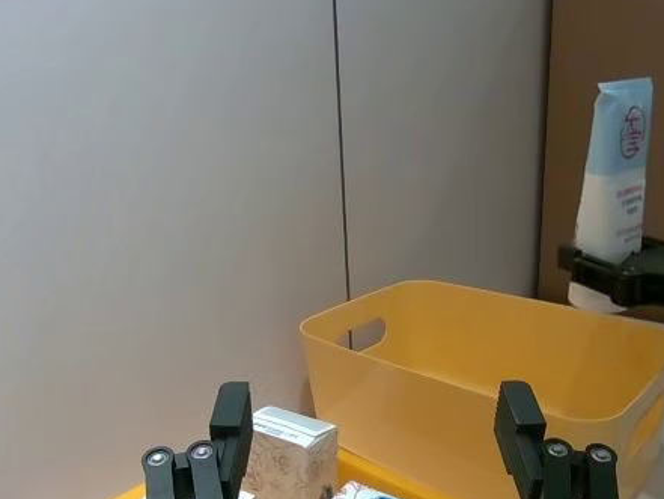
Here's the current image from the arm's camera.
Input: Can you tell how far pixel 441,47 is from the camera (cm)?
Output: That's 69 centimetres.
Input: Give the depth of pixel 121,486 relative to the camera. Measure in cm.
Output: Pixel 121,486 sits about 46 centimetres away.
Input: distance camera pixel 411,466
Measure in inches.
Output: 19 inches from the camera.
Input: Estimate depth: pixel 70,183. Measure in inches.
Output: Close to 16 inches.
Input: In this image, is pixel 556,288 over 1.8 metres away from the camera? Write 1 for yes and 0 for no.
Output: 0
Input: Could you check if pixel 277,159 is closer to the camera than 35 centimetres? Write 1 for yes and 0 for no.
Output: 0
